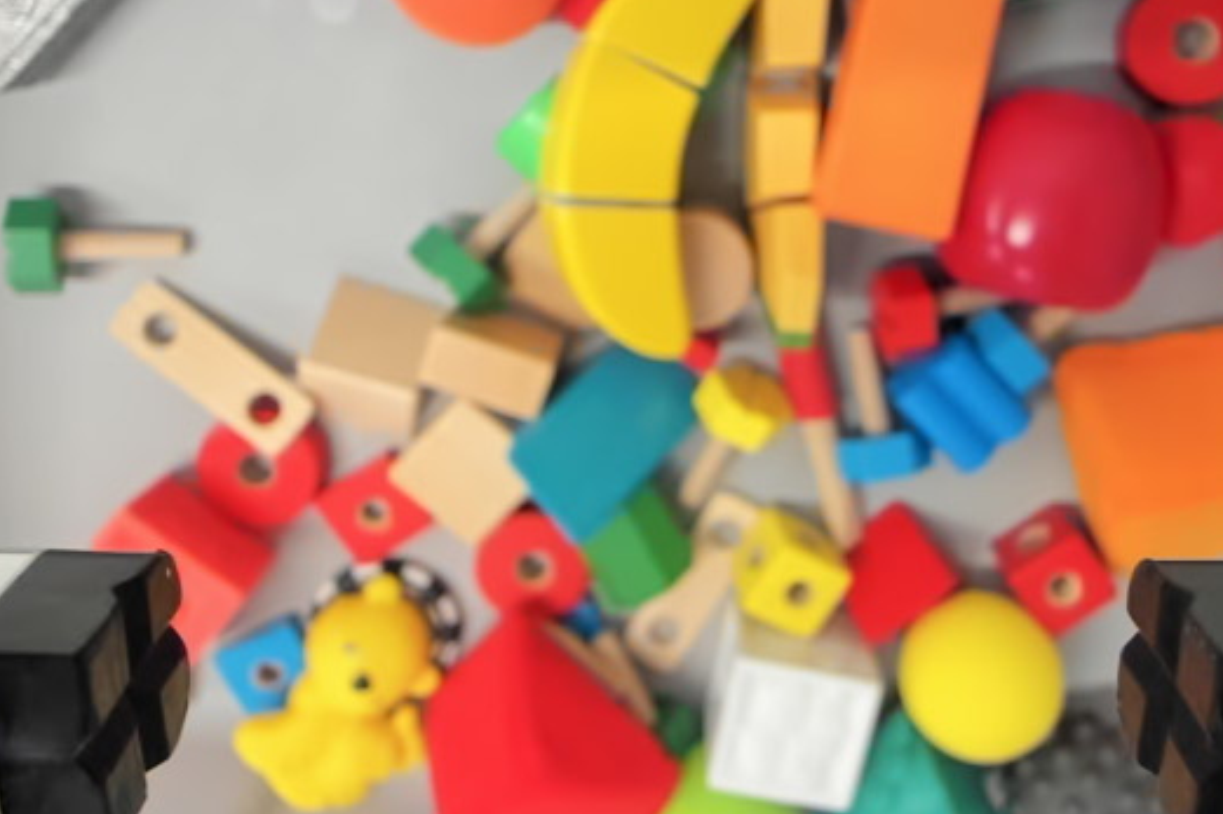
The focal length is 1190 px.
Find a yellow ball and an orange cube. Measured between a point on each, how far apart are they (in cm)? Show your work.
Yellow ball: pixel (980, 674), depth ≈ 44.7 cm
Orange cube: pixel (1184, 442), depth ≈ 44.5 cm
Offset in the image plane ≈ 11.6 cm
Depth offset = 44.7 - 44.5 = 0.2 cm
Distance = sqrt(offset in the image plane^2 + depth offset^2) = sqrt(11.6^2 + 0.2^2) = 11.6 cm
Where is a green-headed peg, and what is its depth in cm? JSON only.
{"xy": [80, 245], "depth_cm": 44.4}
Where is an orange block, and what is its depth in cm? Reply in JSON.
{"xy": [909, 90], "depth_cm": 39.0}
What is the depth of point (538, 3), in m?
0.388
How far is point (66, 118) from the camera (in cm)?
44.9
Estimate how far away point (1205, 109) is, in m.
0.458
